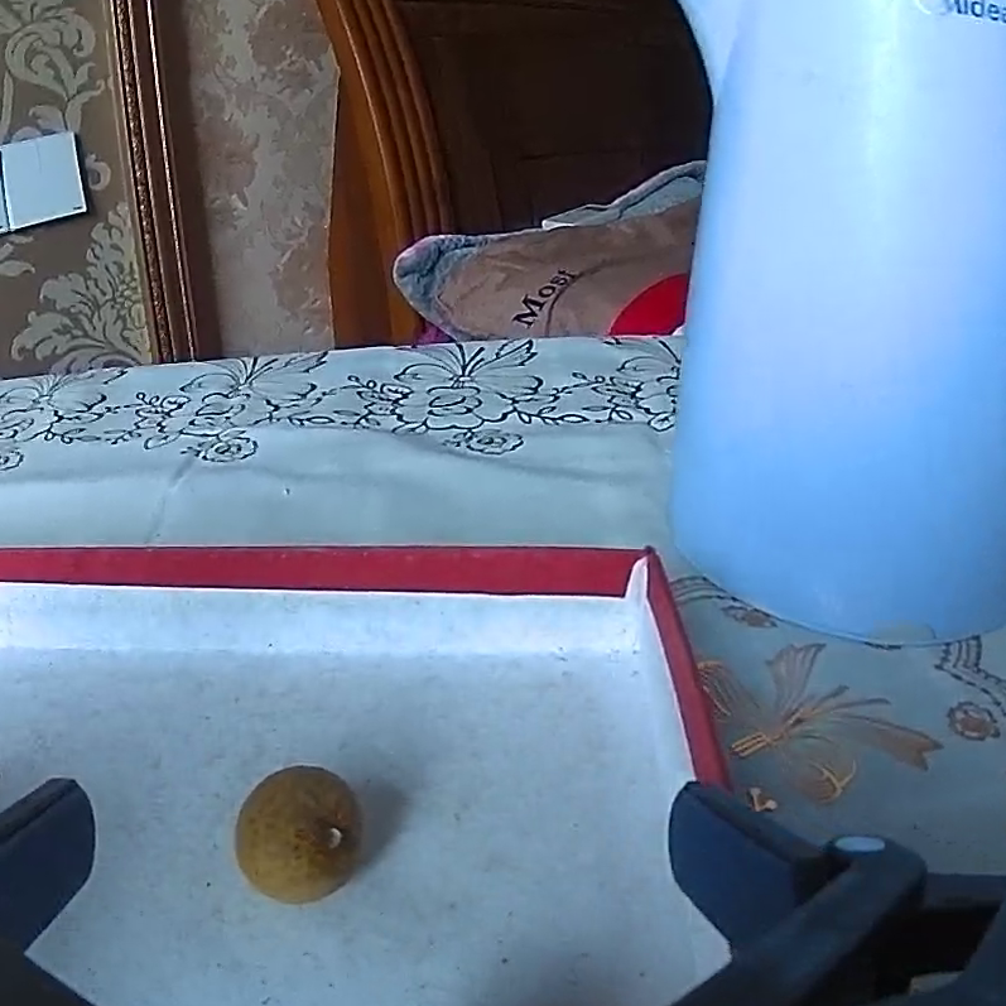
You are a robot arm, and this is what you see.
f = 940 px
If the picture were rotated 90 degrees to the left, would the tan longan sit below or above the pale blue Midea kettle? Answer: below
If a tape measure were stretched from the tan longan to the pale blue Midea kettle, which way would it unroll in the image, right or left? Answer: right
